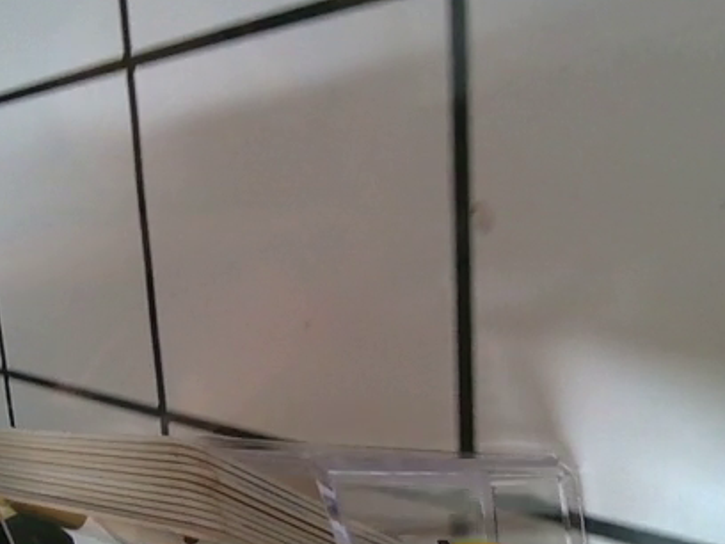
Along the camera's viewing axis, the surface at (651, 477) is 12.1 centimeters out.
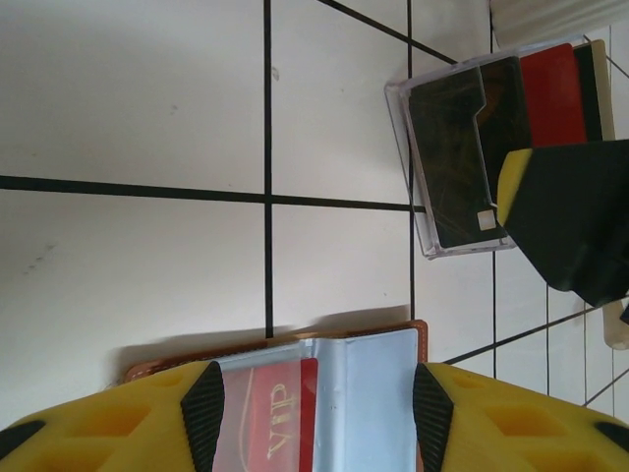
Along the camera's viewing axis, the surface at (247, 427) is 15.0 centimeters out.
